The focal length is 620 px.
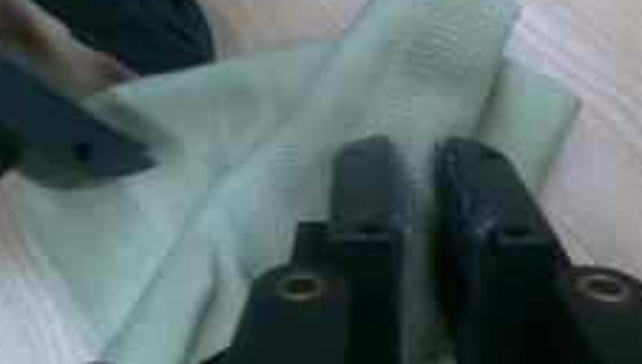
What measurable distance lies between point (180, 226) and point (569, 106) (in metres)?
0.072

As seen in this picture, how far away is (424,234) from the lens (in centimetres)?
8.9

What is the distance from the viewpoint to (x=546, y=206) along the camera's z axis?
0.111 meters

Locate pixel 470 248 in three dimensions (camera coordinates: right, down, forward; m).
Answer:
(0.018, 0.008, 0.074)

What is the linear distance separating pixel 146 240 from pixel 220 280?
22 mm

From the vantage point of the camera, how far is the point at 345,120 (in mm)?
93

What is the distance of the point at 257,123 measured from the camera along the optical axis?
101mm

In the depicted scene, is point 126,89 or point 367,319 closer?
point 367,319

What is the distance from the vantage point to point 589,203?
113mm

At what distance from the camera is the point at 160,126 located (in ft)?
0.380

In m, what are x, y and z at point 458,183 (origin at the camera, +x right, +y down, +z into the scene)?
(0.019, 0.000, 0.083)

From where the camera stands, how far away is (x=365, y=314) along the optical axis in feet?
0.240

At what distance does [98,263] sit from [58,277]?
14 millimetres

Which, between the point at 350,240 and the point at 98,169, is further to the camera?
the point at 98,169

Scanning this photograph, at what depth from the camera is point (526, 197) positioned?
7.8 cm

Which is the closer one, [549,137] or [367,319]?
[367,319]

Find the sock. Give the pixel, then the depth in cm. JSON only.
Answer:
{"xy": [237, 152], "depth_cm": 10.0}

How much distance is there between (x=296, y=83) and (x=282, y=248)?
0.029m
